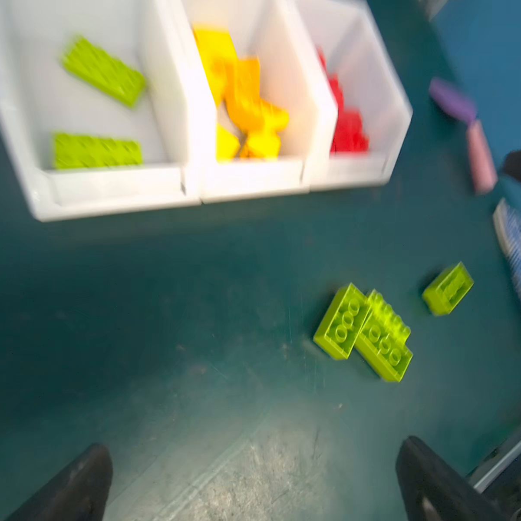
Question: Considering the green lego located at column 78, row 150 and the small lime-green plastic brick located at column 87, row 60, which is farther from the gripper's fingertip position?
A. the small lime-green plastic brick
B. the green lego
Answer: A

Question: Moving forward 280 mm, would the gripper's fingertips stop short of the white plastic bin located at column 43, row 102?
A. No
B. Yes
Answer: A

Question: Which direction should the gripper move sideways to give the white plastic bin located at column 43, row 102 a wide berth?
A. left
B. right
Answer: B

